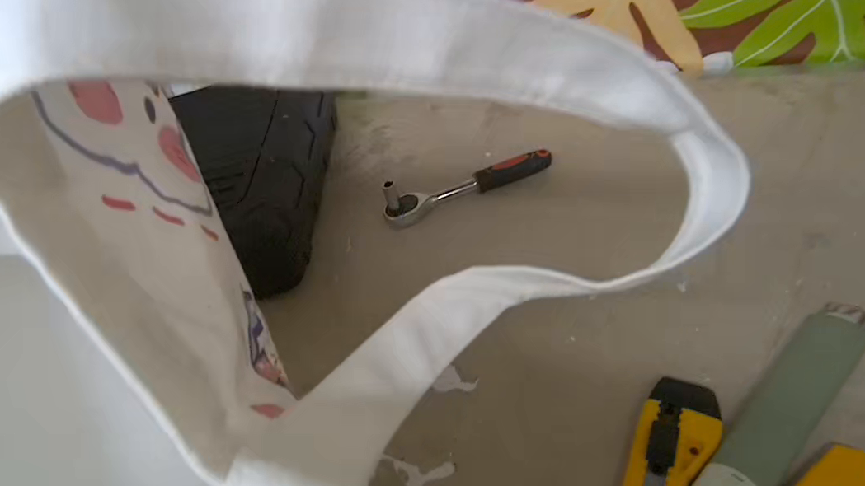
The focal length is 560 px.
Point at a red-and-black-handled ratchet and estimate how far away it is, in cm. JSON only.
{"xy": [406, 208], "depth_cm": 49.0}
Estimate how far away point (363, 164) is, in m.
0.577
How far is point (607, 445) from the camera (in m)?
0.323
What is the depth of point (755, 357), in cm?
32.7
